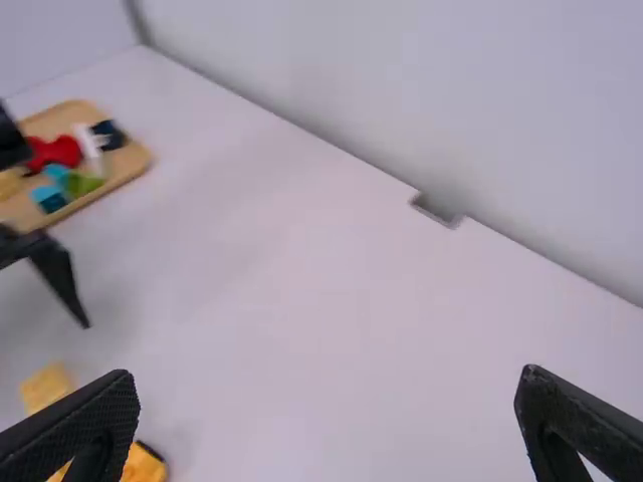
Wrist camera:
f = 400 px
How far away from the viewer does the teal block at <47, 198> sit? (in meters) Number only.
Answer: 0.482
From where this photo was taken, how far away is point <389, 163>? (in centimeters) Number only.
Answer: 54.9
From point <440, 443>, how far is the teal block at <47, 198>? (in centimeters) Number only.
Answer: 51.4
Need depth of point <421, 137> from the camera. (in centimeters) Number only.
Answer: 48.4
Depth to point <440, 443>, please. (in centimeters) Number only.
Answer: 31.7
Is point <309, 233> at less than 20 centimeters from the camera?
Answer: no
